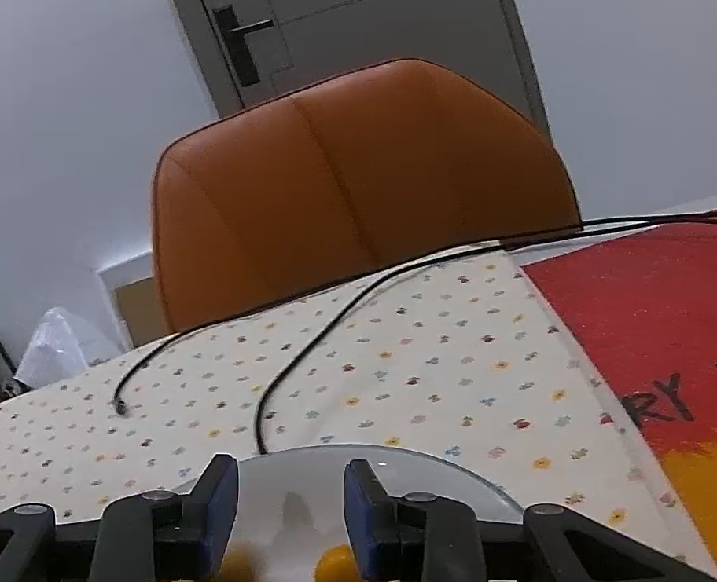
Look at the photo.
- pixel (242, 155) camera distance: 24.0 inches.
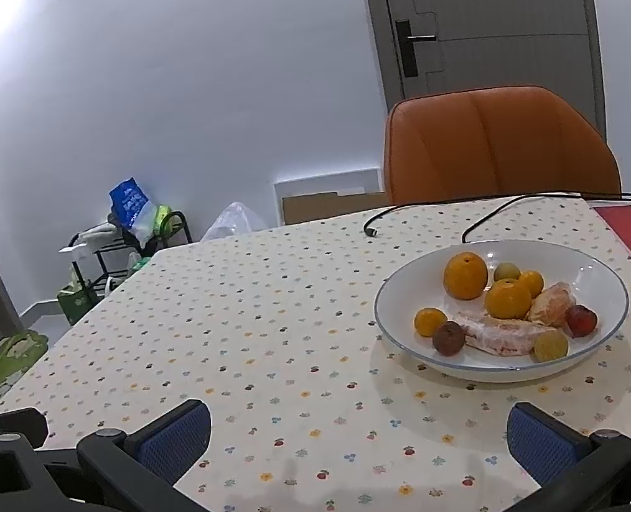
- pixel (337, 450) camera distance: 11.2 inches.
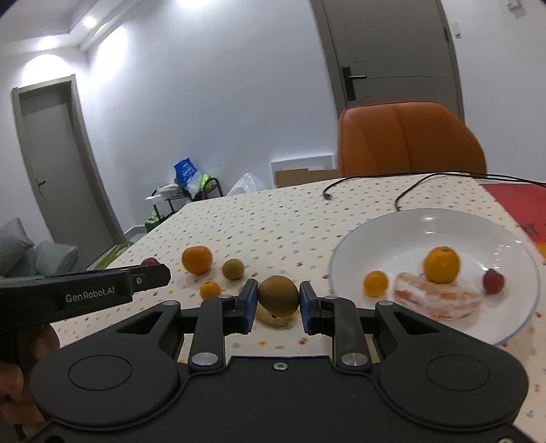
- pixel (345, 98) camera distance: 58.2 inches.
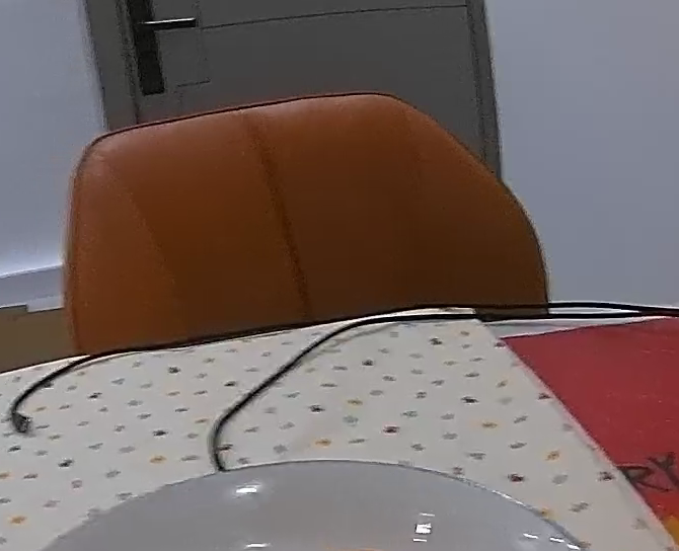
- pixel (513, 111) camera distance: 66.0 inches.
